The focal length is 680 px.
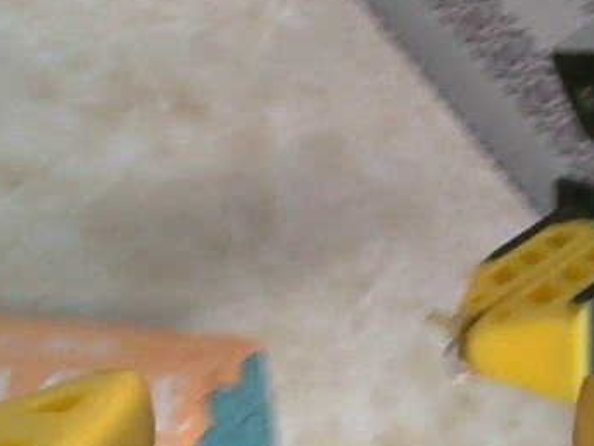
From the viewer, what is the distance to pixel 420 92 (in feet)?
2.48

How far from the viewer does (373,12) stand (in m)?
0.88

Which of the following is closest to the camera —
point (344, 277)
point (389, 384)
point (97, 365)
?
point (97, 365)

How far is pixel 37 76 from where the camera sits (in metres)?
0.49

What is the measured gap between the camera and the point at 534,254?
23.0cm

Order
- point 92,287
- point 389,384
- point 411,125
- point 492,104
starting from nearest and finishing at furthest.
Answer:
1. point 92,287
2. point 389,384
3. point 411,125
4. point 492,104

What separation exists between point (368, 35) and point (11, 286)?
1.690 feet

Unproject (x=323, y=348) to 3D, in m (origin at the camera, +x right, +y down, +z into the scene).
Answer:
(0.019, 0.085, 0.477)

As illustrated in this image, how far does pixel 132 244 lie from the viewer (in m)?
0.45

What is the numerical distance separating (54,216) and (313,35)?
1.241 feet

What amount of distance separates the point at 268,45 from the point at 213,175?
19.7 cm

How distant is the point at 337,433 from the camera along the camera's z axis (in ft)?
1.45

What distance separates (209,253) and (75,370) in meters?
0.18

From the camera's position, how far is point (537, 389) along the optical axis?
206mm

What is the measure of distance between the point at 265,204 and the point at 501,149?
15.65 inches

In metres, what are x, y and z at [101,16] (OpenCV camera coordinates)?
(-0.160, -0.169, 0.558)

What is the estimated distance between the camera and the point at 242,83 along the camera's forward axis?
1.975ft

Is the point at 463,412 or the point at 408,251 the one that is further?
the point at 408,251

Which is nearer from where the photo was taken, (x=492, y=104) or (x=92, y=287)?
(x=92, y=287)

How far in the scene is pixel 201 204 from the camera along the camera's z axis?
0.49 m

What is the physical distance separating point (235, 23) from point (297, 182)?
7.49 inches

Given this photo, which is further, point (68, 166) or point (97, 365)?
point (68, 166)

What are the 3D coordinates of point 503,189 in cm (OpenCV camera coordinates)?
(22.5, -3.6, 72.5)
